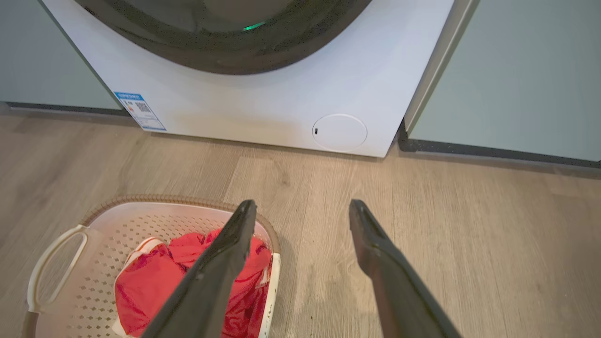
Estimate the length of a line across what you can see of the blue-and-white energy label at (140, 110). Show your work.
Physical span ≈ 11.3 cm
Edge pixels: (125, 92), (157, 131)
Span in pixels = √((157 − 125)² + (131 − 92)²) = 50 px
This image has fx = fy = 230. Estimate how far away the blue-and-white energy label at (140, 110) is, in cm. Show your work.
Depth = focal length × physical span ÷ span in pixels = 230 × 11.3 ÷ 50 = 52.0 cm
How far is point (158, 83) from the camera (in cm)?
43.0
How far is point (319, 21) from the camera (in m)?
0.267
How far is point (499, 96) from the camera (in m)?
0.363
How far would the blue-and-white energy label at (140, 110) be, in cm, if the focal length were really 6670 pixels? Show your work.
Depth = focal length × physical span ÷ span in pixels = 6670 × 11.3 ÷ 50 = 1507.4 cm
